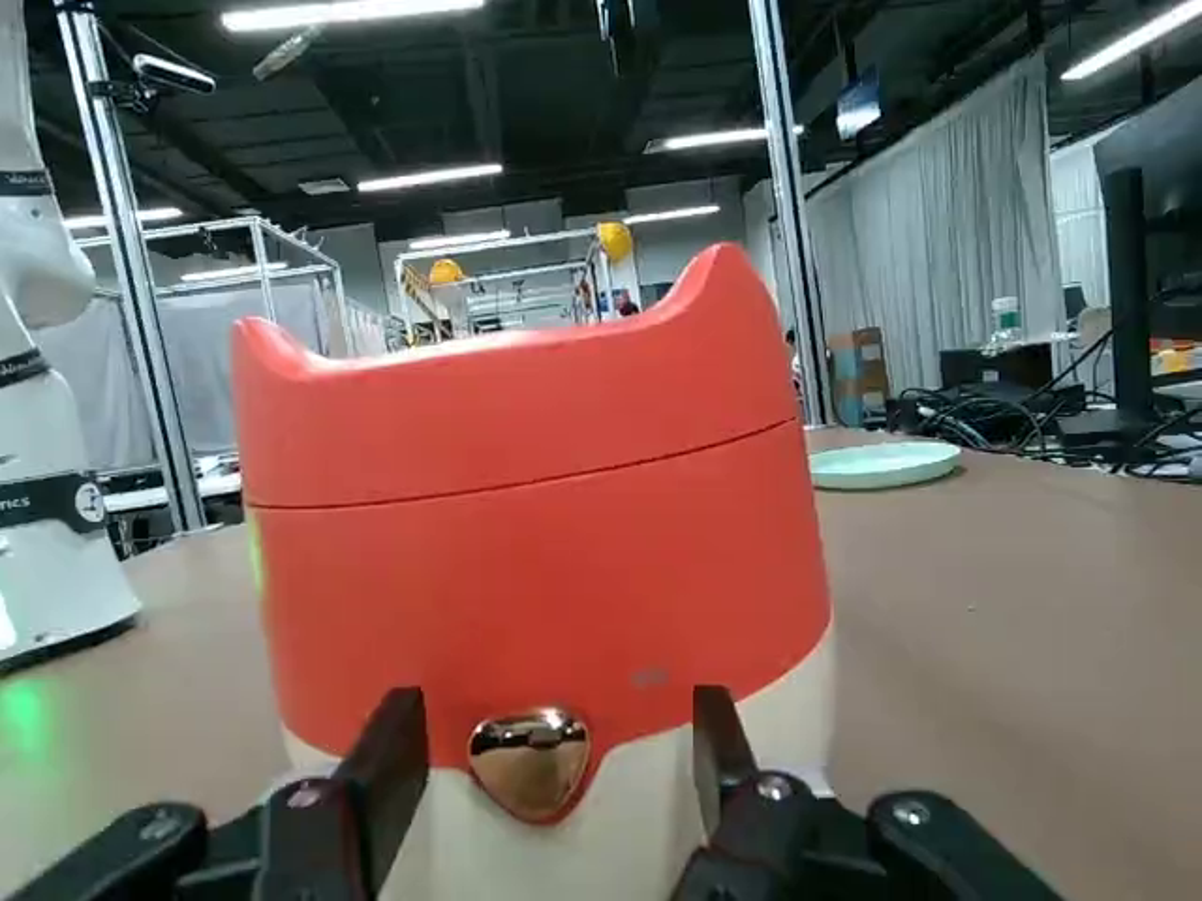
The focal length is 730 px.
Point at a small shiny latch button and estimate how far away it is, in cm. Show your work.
Pixel: (530, 759)
Edges: (476, 779), (588, 755)
Size in pixels = √((588 − 476)² + (779 − 755)²) = 115 px
Physical size ≈ 2.5 cm
Distance from the camera = focal length × physical size / size in pixels = 730 × 2.5 / 115 = 15.9 cm
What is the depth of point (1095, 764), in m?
0.263
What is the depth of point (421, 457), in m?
0.155
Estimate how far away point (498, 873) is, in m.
0.169
